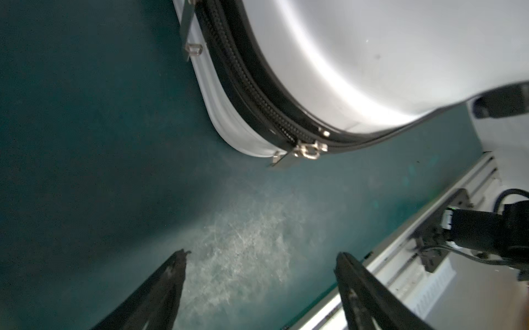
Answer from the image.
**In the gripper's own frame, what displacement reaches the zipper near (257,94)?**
0.2 centimeters to the left, then 7.5 centimeters up, then 2.9 centimeters forward

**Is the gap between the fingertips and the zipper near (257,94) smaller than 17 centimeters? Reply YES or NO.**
YES

